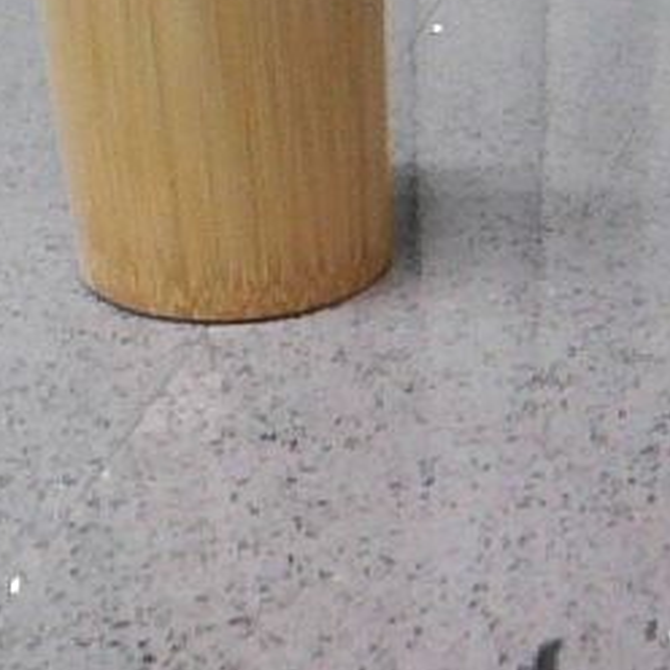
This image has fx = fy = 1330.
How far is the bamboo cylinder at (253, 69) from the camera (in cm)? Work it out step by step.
Actual span ≈ 7.6 cm
Endpoints: (52, 76), (384, 65)
Apparent span = sqrt((384 - 52)^2 + (76 - 65)^2) = 332 px
Depth = focal length * actual span / apparent span = 1330 * 7.6 / 332 = 30.4 cm
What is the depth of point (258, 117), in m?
0.298
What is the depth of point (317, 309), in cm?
32.9
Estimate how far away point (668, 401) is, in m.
0.292
